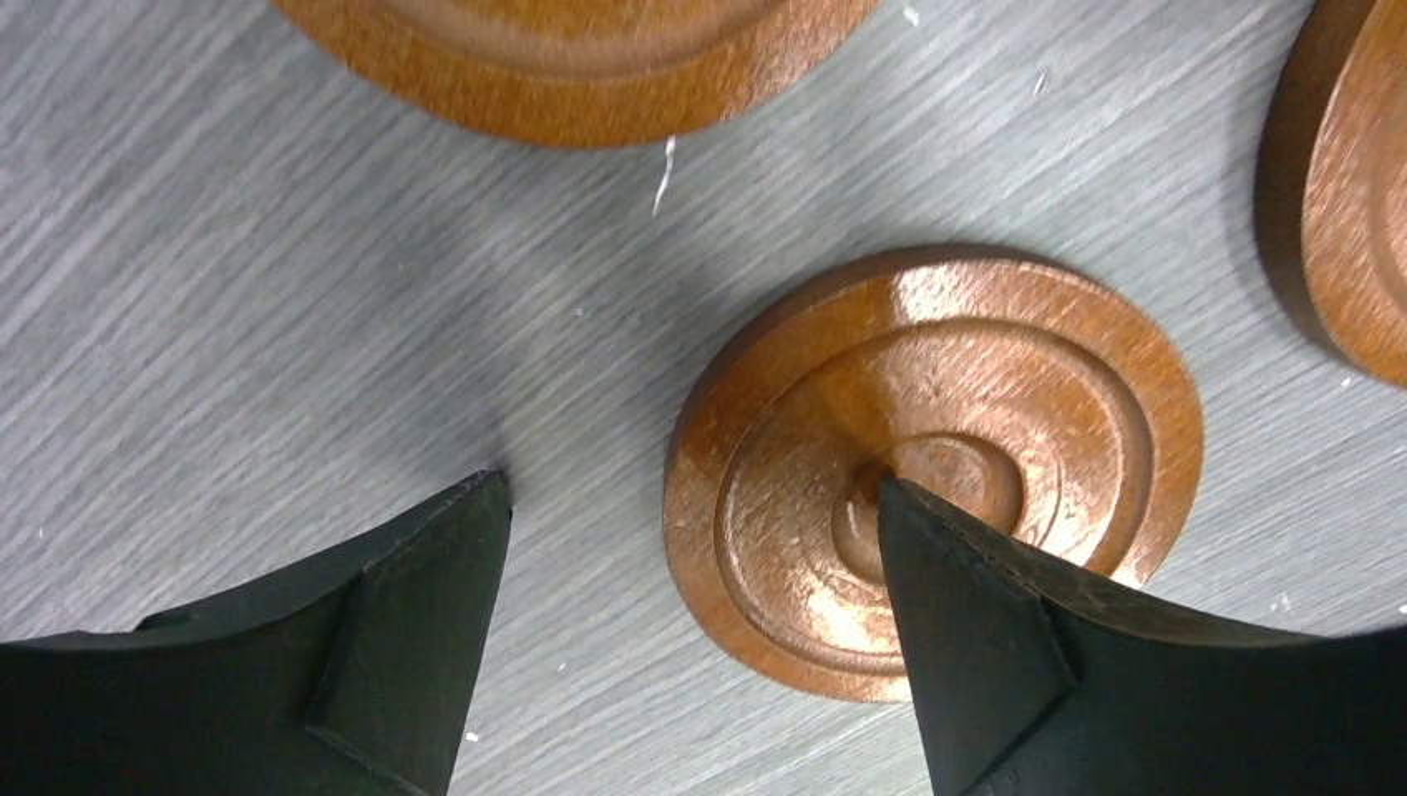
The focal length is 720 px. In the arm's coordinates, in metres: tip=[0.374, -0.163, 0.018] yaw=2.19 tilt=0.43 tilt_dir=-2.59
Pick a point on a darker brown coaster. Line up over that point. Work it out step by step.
Darker brown coaster: at (954, 368)
Where the gripper would land: (691, 488)
Offset right in the image ≈ 0.049 m
Offset up in the image ≈ 0.030 m
Image right, in the arm's axes = (cos(yaw), sin(yaw)) = (cos(2.19), sin(2.19)) = (-0.580, 0.814)
Image up, in the arm's axes = (-sin(yaw), cos(yaw)) = (-0.814, -0.580)
Move = offset right × image right + offset up × image up = 0.049 × (-0.580, 0.814) + 0.030 × (-0.814, -0.580) = (-0.053, 0.022) m
Goal = tip + move = (0.374, -0.163) + (-0.053, 0.022) = (0.321, -0.141) m
Distance to move = √((-0.053)² + 0.022²) = 0.057 m
Lined up before the move (within 0.02 m)? 0.057 ≥ 0.02, so no
